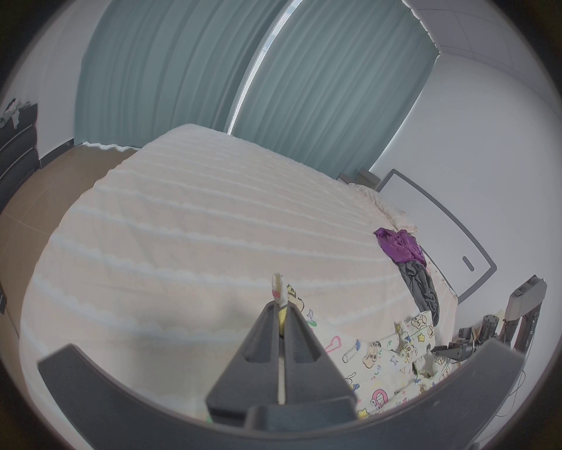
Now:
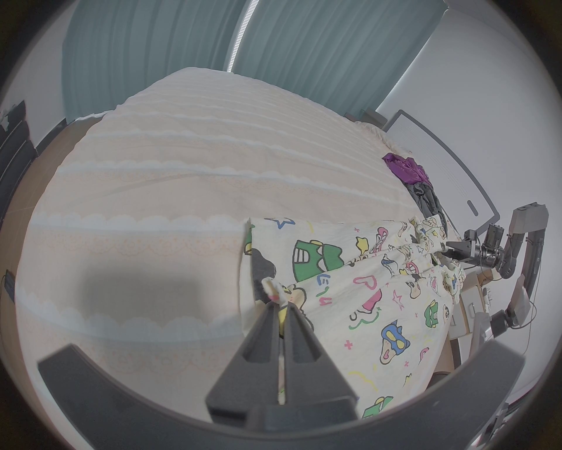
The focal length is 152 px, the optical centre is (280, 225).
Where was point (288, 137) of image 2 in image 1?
[261, 254]
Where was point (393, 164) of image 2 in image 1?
[385, 241]
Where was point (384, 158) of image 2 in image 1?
[375, 233]
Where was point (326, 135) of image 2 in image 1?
[312, 227]
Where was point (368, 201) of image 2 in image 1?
[344, 329]
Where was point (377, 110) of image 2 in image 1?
[370, 170]
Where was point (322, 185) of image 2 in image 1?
hidden
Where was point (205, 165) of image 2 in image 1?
[156, 328]
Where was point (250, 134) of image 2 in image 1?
[215, 260]
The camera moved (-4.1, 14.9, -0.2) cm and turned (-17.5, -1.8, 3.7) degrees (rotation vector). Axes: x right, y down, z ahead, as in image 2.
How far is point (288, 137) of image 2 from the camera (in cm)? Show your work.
Same point in image 1: (261, 254)
Lens distortion: too large to triangulate
Estimated depth ~ 28.4 cm
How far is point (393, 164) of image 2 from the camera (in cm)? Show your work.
Same point in image 1: (385, 241)
Lens distortion: too large to triangulate
Estimated depth ~ 57.3 cm
